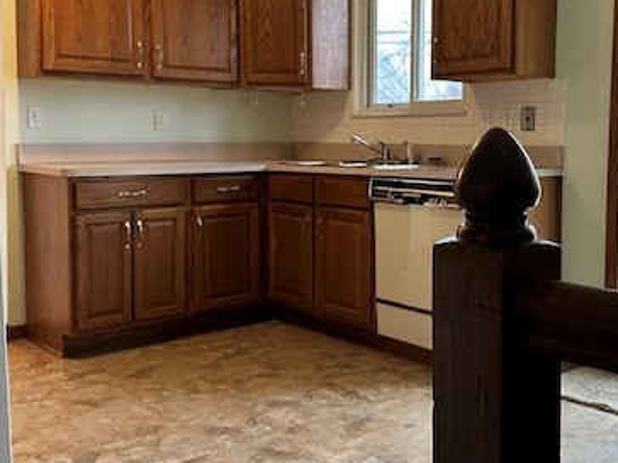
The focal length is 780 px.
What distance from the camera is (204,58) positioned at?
435 cm

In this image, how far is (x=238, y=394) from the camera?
3.24m

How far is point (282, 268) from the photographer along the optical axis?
14.2 ft

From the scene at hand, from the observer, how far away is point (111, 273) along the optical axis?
3.85 metres

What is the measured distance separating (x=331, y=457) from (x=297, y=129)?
2832 millimetres

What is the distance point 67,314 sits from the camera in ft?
12.4

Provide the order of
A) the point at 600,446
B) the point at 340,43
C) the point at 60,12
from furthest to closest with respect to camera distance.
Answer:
1. the point at 340,43
2. the point at 60,12
3. the point at 600,446

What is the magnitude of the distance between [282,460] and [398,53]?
2605mm

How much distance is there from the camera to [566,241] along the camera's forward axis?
3491 mm

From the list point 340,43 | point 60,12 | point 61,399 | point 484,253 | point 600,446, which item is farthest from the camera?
point 340,43

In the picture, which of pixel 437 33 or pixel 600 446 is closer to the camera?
pixel 600 446

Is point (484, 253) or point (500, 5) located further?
point (500, 5)

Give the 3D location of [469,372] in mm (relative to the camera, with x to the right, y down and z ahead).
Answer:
(153, 134, 738)

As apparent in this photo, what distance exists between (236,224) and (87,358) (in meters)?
1.01

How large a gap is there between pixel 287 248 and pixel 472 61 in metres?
1.46

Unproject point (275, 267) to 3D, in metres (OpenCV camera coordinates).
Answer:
(-0.18, 0.20, 4.38)

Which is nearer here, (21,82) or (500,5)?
(500,5)

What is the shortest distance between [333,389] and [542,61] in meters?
1.72

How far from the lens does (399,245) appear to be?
3.61m

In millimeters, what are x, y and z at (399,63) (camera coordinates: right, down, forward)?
(522, -967, 4389)

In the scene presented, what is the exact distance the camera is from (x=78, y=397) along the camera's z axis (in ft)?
10.7

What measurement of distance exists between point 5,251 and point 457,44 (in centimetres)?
253

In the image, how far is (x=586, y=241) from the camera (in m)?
3.43
